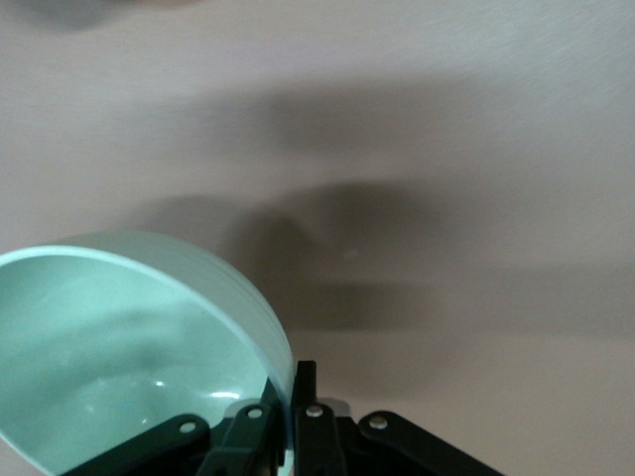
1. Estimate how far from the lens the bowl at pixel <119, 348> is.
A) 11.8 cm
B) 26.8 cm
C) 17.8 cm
C
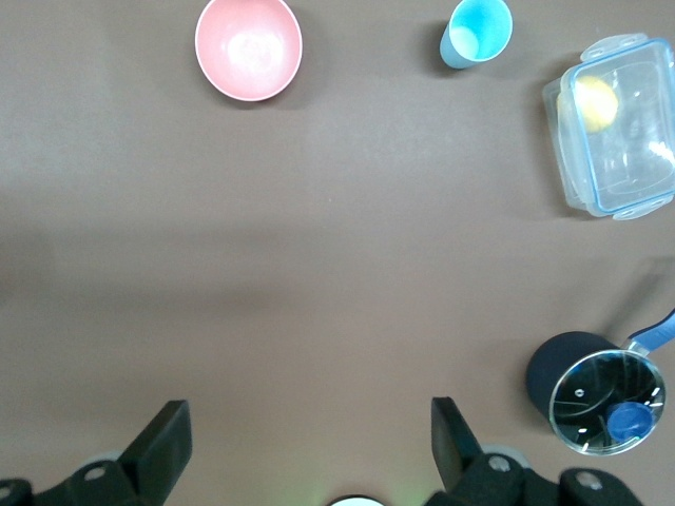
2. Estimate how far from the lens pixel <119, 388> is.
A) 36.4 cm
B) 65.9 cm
B
